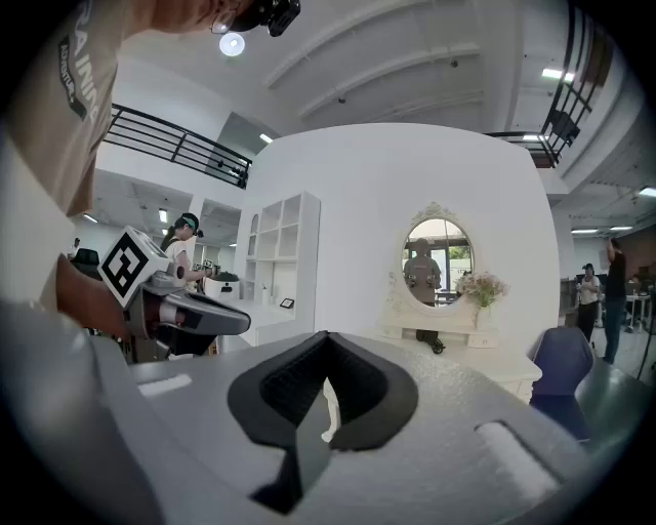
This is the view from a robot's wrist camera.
Operator: Could you check if the spot at pixel <426, 326> is closer to the camera than 40 cm?
a. No
b. Yes
Robot: a
Operator: I'm wondering how far the spot at pixel <426, 326> is from the spot at pixel <196, 202>.
a. 605 cm
b. 346 cm
Robot: b
Operator: Which is the more faraway one, the spot at pixel <272, 118> or the spot at pixel <449, 239>?
a. the spot at pixel <272, 118>
b. the spot at pixel <449, 239>
Robot: a
Operator: Checking: how far is the spot at pixel <278, 297> from my camera right now?
a. 348 cm
b. 174 cm
Robot: b
Operator: Would you say the spot at pixel <196, 202> sits under 500 cm away from the camera?
a. Yes
b. No
Robot: a
Operator: Could you work out the distance between the spot at pixel <278, 297> and the spot at pixel <260, 254>?
a. 103 cm
b. 372 cm
c. 195 cm
d. 54 cm
Robot: d
